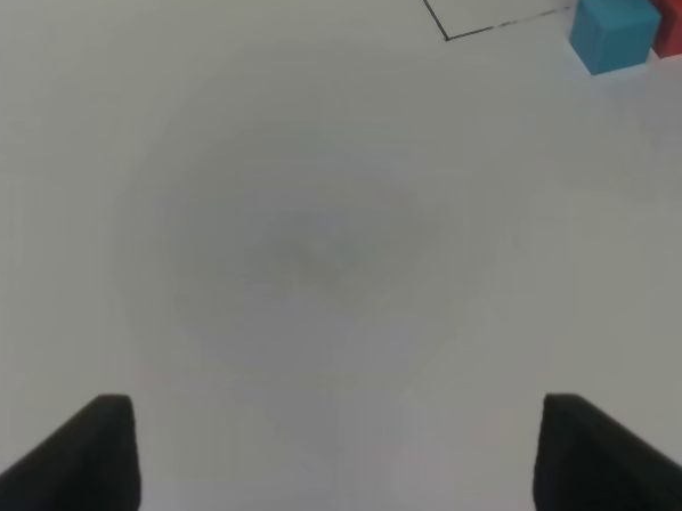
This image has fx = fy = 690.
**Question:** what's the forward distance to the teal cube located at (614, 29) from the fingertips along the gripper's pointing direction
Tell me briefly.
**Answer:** 13.3 inches along the approach axis.

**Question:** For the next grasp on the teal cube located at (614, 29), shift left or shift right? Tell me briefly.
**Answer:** That's right.

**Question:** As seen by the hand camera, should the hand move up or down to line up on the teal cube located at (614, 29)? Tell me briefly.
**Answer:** Up, toward the teal cube located at (614, 29).

